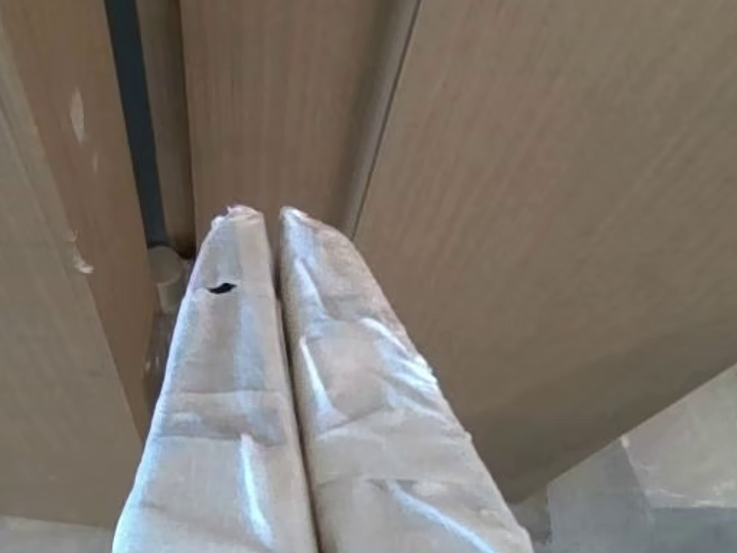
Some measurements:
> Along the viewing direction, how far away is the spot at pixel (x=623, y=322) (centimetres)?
~40.7 cm.
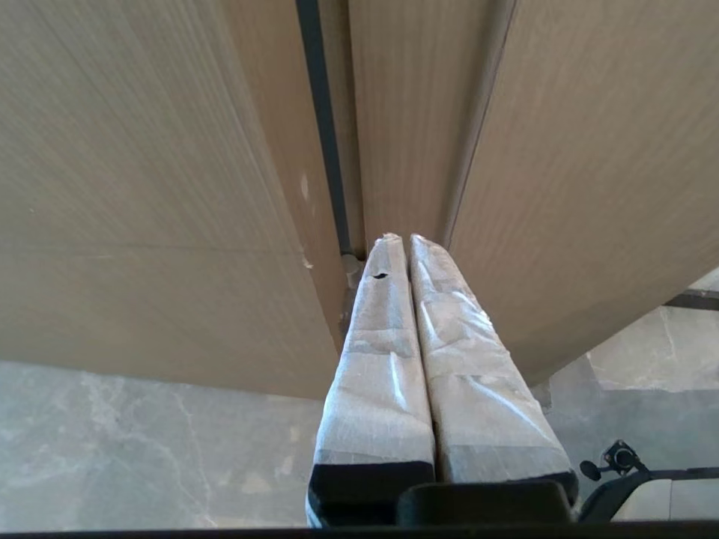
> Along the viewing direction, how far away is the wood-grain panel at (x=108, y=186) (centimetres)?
~21.5 cm.
